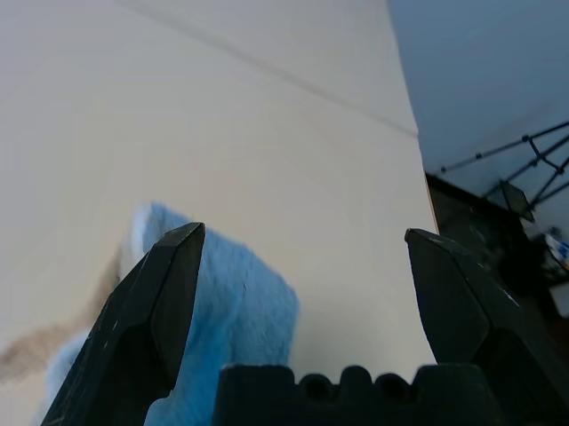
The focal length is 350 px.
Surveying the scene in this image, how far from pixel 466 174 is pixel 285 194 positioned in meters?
1.822

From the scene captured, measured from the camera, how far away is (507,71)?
1366 mm

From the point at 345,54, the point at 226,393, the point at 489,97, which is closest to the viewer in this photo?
the point at 226,393

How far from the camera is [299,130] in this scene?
373 millimetres

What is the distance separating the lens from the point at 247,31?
439 mm

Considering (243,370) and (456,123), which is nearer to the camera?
(243,370)

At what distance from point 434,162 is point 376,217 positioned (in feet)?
5.323

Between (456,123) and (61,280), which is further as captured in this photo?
(456,123)

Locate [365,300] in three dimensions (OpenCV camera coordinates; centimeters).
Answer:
(7.0, 7.2, 28.7)

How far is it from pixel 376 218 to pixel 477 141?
1592mm

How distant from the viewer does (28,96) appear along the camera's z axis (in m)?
0.257

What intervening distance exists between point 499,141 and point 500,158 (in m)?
0.125

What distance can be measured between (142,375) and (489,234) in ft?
7.156

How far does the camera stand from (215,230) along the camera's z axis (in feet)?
0.861

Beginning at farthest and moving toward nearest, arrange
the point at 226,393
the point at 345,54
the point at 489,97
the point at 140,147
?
the point at 489,97 → the point at 345,54 → the point at 140,147 → the point at 226,393

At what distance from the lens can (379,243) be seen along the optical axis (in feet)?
1.089

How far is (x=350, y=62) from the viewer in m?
0.518

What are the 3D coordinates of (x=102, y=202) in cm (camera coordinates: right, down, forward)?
(-12.0, -0.7, 23.6)

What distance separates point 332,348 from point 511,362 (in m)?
0.188

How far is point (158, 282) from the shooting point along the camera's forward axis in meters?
0.084

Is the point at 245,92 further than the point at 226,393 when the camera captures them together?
Yes

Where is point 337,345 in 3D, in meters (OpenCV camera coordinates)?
(0.042, 0.096, 0.253)

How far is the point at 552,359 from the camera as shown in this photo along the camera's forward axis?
0.069 m
